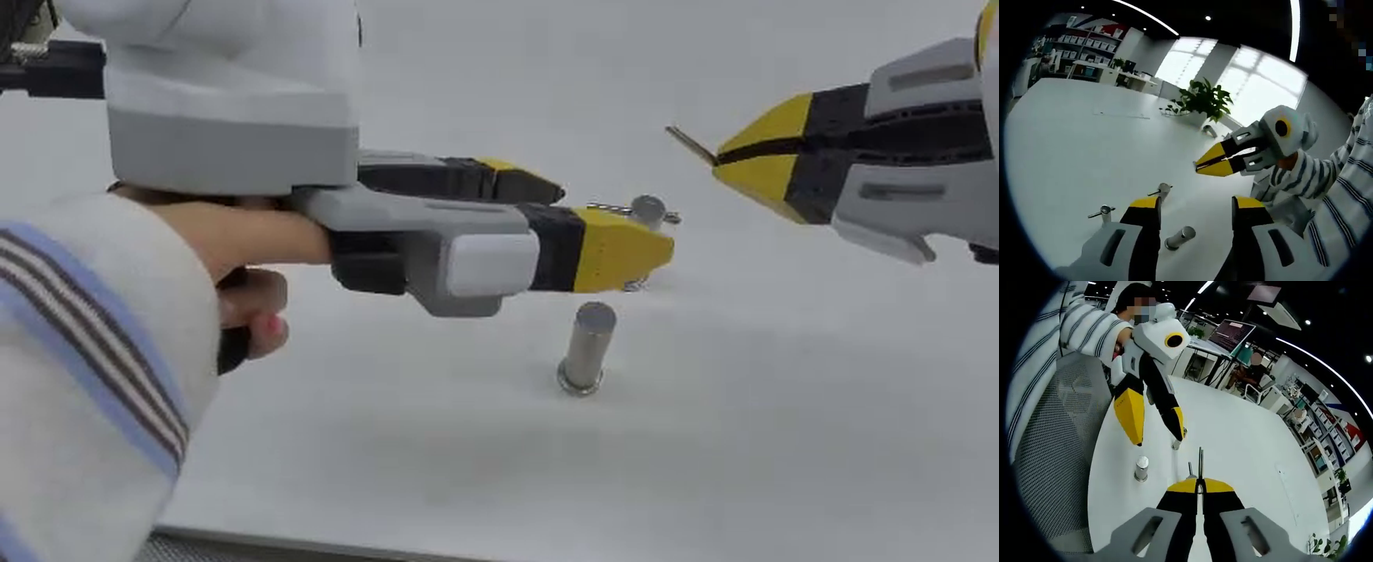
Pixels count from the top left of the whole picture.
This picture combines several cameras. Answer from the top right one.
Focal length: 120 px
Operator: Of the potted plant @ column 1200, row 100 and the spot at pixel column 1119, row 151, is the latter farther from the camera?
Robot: no
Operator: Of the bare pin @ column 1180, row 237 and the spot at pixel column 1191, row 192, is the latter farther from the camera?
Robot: yes
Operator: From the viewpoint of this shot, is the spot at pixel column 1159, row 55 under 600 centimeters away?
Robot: yes
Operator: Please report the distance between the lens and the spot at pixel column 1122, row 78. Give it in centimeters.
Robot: 297.0 centimeters
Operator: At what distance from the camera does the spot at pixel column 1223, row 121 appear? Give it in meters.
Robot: 2.547 meters
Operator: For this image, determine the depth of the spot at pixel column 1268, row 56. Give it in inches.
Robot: 74.4 inches
